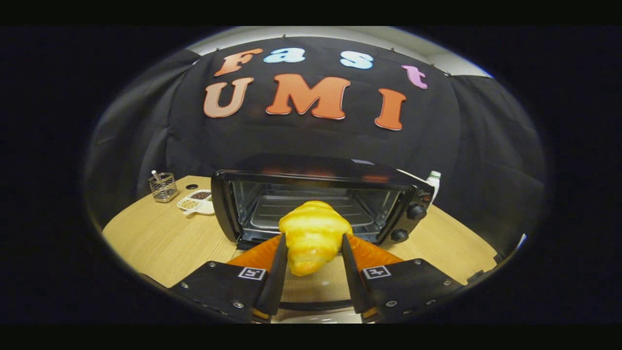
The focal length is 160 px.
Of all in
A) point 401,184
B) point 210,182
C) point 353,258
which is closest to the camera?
point 353,258

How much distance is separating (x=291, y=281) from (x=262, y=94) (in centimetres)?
87.0

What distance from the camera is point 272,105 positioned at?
2.274 ft

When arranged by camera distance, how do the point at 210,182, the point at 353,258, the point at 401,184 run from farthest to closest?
the point at 210,182 > the point at 401,184 > the point at 353,258

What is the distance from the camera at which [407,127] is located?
730 mm

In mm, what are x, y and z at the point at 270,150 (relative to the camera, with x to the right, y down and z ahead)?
(-229, -159, 771)

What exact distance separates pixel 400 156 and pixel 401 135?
136mm

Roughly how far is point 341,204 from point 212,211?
0.349m

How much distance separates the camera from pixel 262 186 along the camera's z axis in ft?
1.169

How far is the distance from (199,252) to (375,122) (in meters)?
0.906

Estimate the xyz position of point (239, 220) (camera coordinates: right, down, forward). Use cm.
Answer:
(-12.5, 8.1, 22.9)

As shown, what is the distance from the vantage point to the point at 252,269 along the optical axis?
0.072 meters

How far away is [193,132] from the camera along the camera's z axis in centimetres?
70.4

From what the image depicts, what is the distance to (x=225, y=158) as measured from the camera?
77.4 centimetres

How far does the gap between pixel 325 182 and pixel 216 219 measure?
33.6cm

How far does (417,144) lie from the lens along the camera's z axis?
75.5 cm

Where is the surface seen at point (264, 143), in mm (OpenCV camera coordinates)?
(-261, -202, 756)

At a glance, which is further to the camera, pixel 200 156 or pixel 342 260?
pixel 200 156

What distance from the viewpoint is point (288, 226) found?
0.151 metres

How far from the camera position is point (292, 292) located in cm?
17.4

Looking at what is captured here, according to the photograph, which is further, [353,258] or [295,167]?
[295,167]
